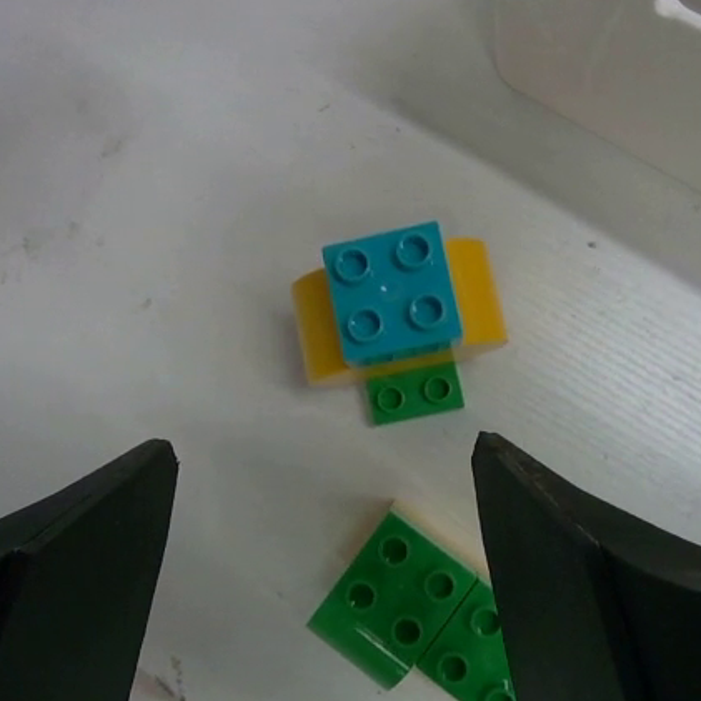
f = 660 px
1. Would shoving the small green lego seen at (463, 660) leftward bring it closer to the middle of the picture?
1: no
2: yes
2
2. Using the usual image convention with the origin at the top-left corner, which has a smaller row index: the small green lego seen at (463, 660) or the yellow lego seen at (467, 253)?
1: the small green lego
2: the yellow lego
2
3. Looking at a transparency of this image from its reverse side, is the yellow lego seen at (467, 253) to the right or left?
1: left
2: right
1
